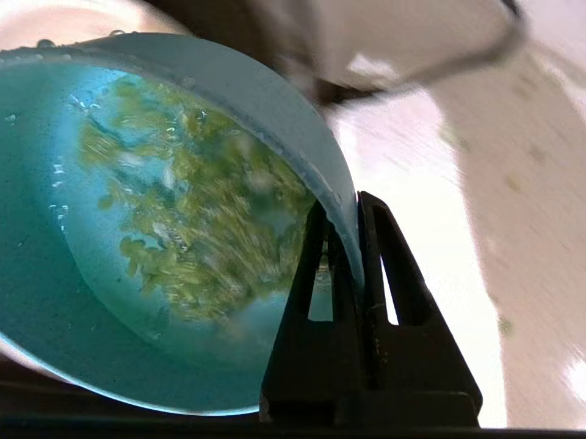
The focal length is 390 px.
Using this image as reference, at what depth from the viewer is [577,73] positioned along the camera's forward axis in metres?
0.309

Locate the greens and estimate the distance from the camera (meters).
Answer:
[196,225], 0.158 meters

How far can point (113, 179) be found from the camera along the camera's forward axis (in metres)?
0.157

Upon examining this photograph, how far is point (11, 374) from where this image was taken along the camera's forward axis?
11.77 inches

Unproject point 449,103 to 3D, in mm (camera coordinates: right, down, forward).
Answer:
(137, -101, 335)

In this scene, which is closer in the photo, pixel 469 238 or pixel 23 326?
pixel 23 326

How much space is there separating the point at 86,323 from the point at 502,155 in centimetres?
33.3

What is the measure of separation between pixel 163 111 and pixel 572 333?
15.72 inches

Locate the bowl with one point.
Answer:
(43, 256)

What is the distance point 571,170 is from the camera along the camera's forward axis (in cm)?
32.5

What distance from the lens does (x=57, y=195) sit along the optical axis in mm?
156

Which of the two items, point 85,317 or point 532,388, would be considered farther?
point 532,388

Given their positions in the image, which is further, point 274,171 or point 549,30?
point 549,30

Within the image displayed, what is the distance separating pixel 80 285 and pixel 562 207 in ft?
1.205

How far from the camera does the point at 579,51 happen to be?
0.306 metres

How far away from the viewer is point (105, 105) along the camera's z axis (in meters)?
0.137

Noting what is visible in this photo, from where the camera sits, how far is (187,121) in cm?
14.2

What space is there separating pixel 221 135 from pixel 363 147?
23.2 cm

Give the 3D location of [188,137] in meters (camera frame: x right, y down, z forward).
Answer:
(-0.038, -0.030, 0.145)
